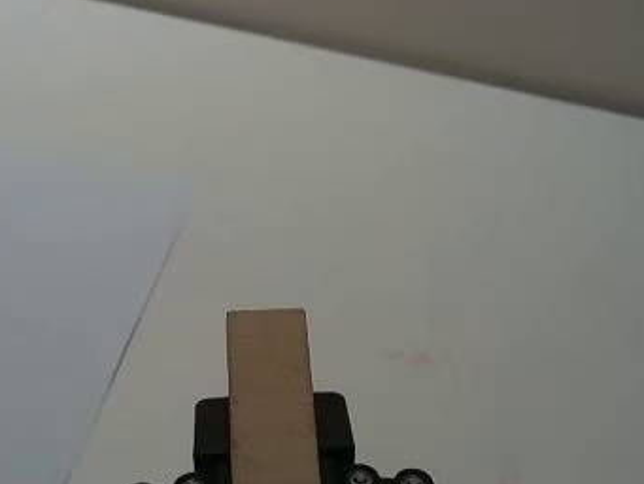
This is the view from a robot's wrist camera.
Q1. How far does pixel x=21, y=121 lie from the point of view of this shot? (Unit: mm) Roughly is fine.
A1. 334

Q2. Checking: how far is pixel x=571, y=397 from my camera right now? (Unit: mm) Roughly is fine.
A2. 270

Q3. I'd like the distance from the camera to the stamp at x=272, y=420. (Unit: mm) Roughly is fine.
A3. 156

